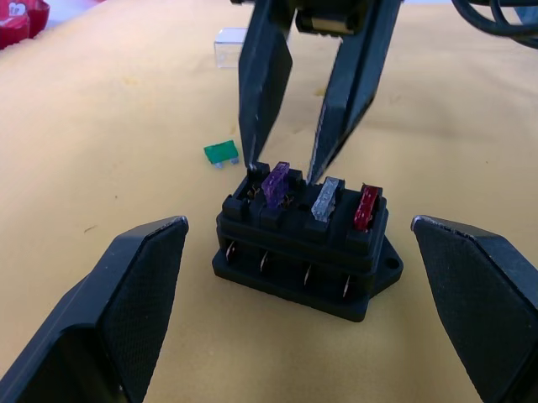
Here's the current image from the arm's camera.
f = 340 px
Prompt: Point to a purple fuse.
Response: (x=276, y=183)

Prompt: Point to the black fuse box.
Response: (x=303, y=252)

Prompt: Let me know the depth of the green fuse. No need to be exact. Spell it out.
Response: twenty centimetres

